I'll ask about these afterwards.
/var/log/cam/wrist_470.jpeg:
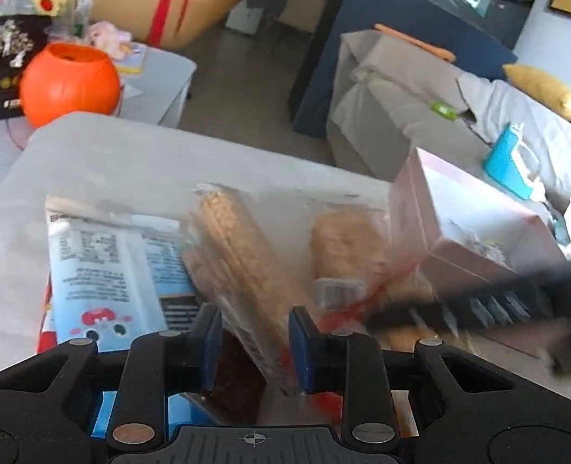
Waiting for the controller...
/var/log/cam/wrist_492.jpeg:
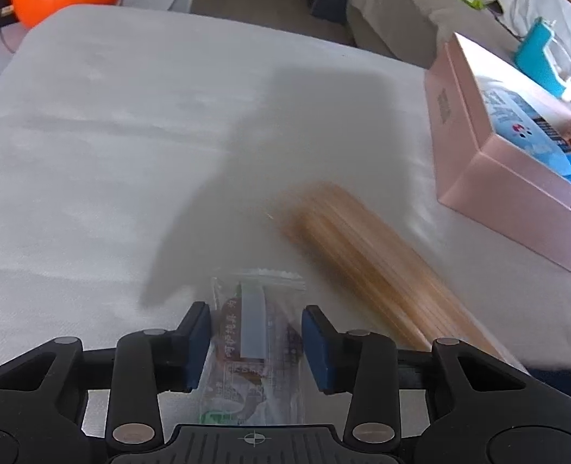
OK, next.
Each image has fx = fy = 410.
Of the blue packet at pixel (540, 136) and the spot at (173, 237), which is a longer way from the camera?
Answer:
The blue packet at pixel (540, 136) sits farther back.
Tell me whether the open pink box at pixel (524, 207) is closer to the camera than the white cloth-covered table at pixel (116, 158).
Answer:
No.
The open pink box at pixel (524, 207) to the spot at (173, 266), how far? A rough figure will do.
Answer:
Close to 9 inches.
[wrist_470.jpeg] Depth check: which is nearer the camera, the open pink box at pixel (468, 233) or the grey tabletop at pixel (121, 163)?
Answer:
The grey tabletop is nearer.
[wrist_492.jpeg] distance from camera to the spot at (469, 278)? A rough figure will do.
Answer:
9 inches, roughly.
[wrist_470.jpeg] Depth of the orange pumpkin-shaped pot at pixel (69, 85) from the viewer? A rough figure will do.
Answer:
Somewhere near 18 inches.
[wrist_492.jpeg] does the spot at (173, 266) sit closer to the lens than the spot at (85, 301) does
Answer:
No.
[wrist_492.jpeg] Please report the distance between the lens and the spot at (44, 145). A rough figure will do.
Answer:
About 8 inches from the camera.
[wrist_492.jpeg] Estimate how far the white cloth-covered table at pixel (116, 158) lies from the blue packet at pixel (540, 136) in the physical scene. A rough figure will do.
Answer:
I'd say 13 inches.
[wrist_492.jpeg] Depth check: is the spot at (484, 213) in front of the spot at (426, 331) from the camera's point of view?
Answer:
No.
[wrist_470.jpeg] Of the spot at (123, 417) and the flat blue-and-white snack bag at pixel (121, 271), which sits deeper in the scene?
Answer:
The flat blue-and-white snack bag at pixel (121, 271) is further away.
